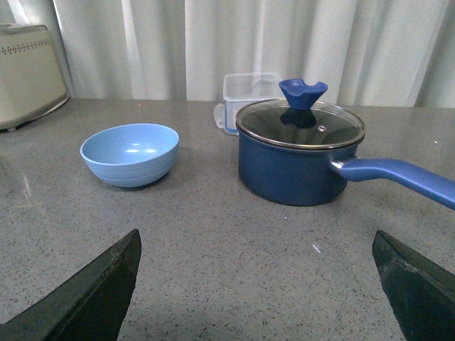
tool tip to the blue bowl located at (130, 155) along axis:
0.331m
required lateral move for the blue bowl:
left
